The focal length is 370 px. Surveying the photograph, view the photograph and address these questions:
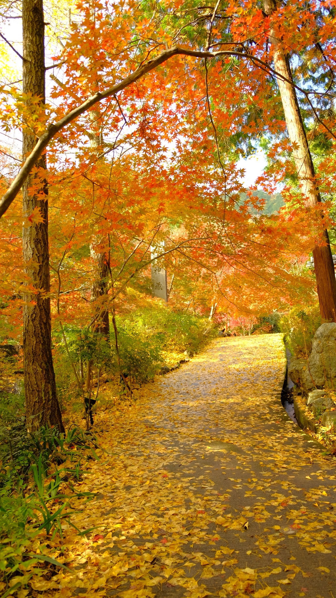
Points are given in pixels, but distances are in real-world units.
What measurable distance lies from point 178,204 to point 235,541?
5.80m

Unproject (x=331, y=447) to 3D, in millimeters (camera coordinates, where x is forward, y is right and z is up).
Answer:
(4137, 1803, -1633)

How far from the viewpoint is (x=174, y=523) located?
277 centimetres

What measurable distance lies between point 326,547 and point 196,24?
9.72 meters

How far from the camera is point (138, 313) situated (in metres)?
11.8

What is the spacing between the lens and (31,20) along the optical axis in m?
4.07

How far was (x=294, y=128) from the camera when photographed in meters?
7.23

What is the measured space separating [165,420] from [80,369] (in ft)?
4.87

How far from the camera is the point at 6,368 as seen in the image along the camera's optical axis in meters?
7.25

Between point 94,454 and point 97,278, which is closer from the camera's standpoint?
point 94,454

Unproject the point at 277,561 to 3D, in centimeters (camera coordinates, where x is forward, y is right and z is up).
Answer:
(227, 66, -159)

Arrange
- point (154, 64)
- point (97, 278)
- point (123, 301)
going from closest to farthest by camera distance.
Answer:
point (154, 64)
point (97, 278)
point (123, 301)

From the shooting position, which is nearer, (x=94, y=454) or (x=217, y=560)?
(x=217, y=560)

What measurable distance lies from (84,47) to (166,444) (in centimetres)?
428

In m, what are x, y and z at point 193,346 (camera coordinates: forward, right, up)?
(11.66, 0.78, -1.49)

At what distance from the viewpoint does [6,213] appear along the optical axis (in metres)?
3.62

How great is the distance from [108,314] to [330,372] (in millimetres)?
4327

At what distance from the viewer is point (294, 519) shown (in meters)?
2.72

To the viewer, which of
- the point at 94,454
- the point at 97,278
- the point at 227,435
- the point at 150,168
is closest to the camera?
the point at 94,454

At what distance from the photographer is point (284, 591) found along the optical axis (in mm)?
2014

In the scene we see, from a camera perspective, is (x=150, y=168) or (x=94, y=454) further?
(x=150, y=168)

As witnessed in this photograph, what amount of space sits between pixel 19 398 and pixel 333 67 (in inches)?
320

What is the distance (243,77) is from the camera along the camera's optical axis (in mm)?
7070
